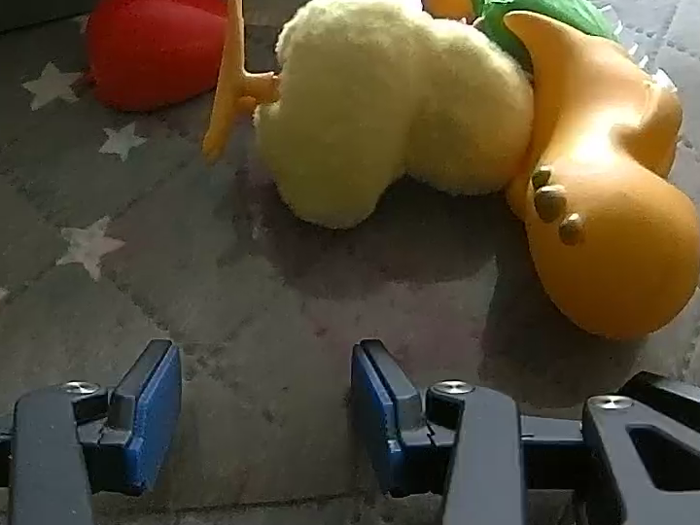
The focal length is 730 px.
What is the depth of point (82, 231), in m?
0.210
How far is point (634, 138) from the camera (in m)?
0.167
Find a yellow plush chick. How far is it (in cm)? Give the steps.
Location: (385, 90)
Edges: (217, 85), (529, 139)
Span in the image = √((529 − 217)² + (139 − 85)²) = 317 px
Real span ≈ 8.7 cm
Distance = focal length × real span / span in the image = 730 × 8.7 / 317 = 20.0 cm
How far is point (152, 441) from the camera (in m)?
0.112
